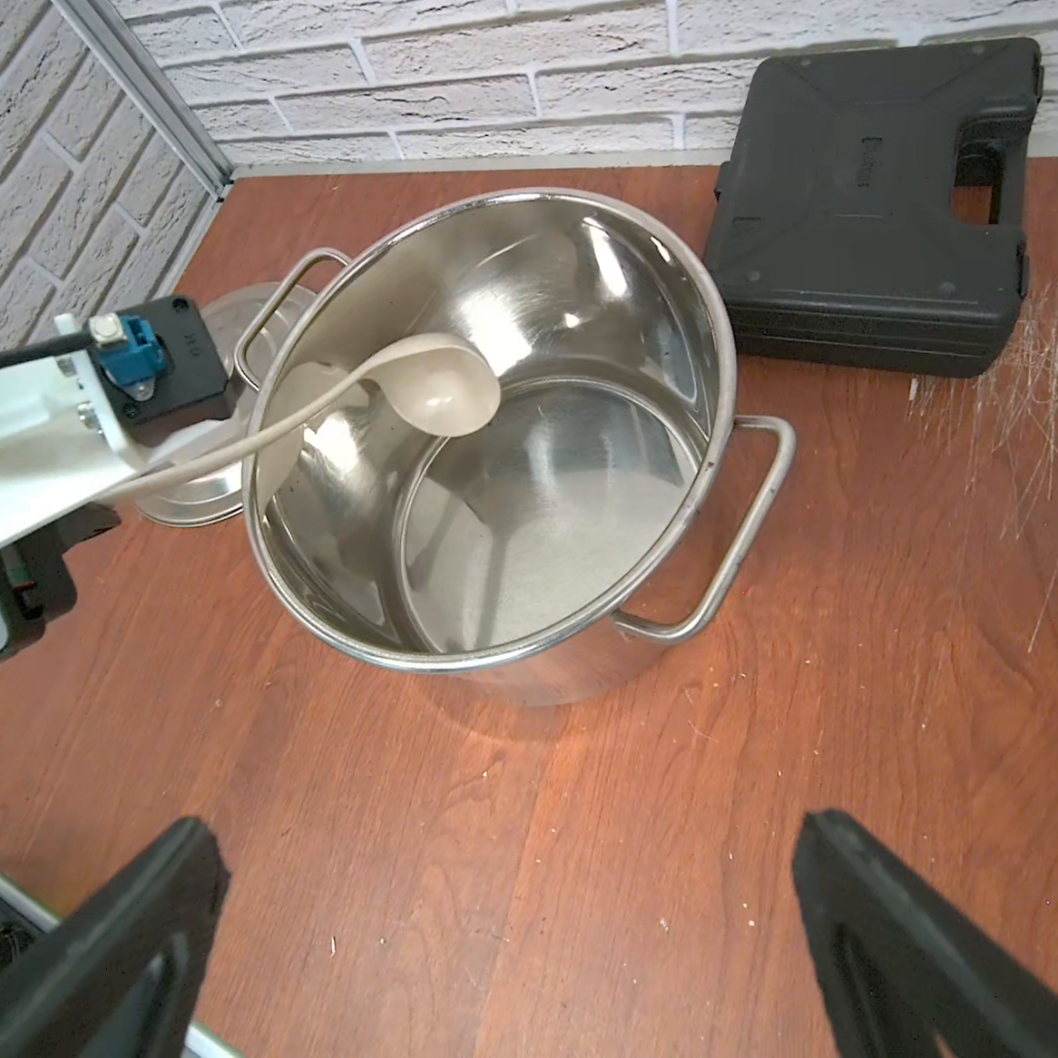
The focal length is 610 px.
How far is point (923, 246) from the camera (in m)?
0.38
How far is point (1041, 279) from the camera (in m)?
0.42
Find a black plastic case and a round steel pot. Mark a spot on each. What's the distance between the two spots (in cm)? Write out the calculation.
Black plastic case: at (854, 277), depth ≈ 39.0 cm
Round steel pot: at (461, 556), depth ≈ 46.1 cm
Gap in the image plane ≈ 30.9 cm
Depth gap = 46.1 − 39.0 = 7.1 cm
Distance = √(gap in the image plane² + depth gap²) = √(30.9² + 7.1²) = 31.7 cm
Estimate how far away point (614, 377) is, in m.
0.44
